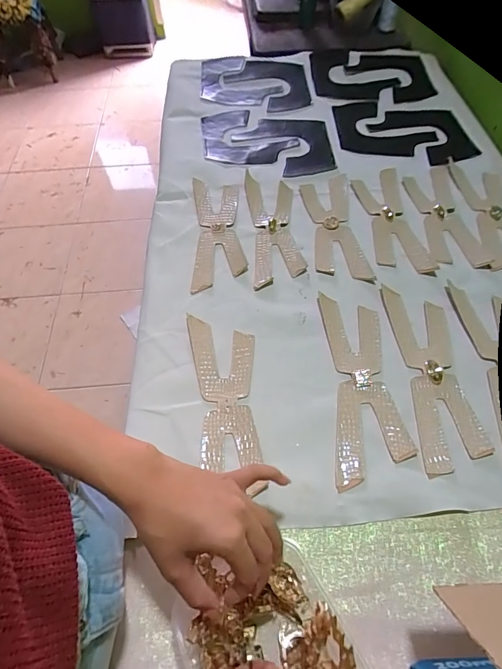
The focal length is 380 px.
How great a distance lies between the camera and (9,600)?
0.160 m

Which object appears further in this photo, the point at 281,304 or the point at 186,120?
the point at 186,120

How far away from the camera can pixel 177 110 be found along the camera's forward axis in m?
0.777

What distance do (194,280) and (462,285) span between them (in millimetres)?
368

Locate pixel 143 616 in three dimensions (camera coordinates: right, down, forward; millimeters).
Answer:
(-94, 248, 336)

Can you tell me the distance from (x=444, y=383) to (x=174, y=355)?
32.4 centimetres

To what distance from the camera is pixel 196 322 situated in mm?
496

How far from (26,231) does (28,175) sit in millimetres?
368

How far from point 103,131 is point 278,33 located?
5.103 feet

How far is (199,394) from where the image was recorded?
17.63 inches

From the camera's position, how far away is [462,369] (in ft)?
1.473

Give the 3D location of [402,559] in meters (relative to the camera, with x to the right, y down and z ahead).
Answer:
(0.140, 0.209, 0.355)

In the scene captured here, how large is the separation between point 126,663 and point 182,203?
0.579 m

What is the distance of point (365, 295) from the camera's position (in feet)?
1.702

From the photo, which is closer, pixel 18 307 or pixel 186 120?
pixel 186 120

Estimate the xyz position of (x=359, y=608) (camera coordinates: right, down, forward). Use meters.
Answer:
(0.095, 0.241, 0.336)

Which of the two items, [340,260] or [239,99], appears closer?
[340,260]

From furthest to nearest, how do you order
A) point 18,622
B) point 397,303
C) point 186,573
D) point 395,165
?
point 395,165
point 397,303
point 186,573
point 18,622

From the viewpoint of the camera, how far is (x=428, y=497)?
37.4 cm

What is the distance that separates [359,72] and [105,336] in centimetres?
107.4

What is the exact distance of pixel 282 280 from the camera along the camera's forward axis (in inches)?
21.13

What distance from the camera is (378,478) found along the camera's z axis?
389 millimetres

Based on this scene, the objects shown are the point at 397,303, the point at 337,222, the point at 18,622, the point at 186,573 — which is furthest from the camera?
the point at 337,222
